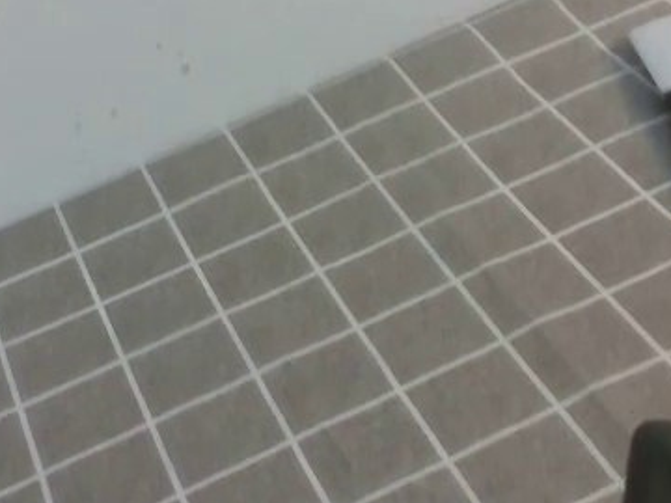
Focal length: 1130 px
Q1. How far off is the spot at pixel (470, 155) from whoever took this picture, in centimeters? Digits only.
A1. 58.1

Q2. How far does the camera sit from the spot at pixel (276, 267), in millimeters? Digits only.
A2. 544

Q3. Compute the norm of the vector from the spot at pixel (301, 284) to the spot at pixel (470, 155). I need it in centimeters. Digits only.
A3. 11.7

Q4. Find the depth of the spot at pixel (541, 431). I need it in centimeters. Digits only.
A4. 45.7

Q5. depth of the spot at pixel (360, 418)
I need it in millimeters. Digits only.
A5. 473

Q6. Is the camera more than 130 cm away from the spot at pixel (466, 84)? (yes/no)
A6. No.

